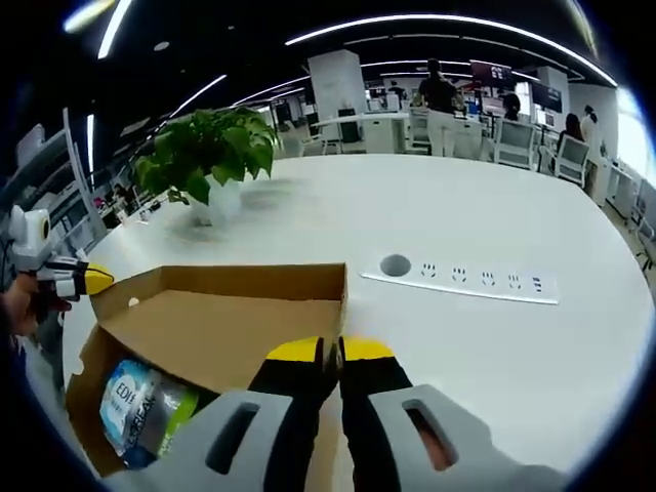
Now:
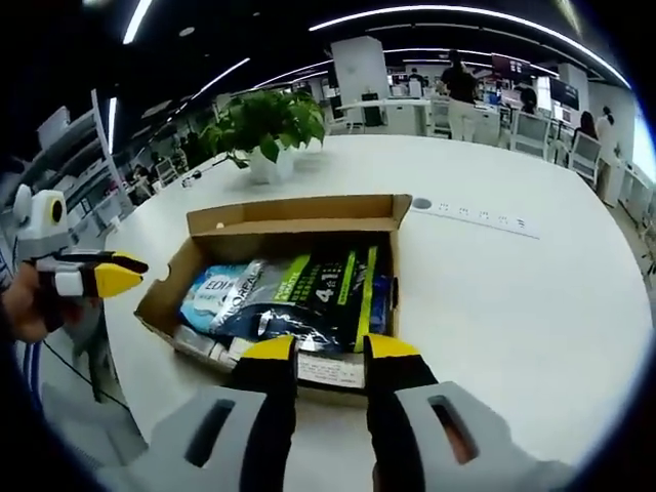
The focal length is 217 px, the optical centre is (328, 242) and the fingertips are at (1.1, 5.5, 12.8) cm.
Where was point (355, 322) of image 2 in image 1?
out of view
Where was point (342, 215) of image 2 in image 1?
[273, 293]
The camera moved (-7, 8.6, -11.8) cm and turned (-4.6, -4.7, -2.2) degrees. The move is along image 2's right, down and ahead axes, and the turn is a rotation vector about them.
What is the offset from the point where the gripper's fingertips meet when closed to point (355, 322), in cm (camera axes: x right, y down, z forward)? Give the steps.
Match in image 1: out of view, so can't triangulate
Depth ≈ 15.5 cm
Right of the camera ≈ 2.0 cm
Down from the camera ≈ 6.1 cm
Offset = (right, down, depth) − fingertips = (2.0, 6.1, 15.5) − (1.1, 5.5, 12.8) = (0.9, 0.6, 2.7) cm
Would closing now pinch that exact spot? no
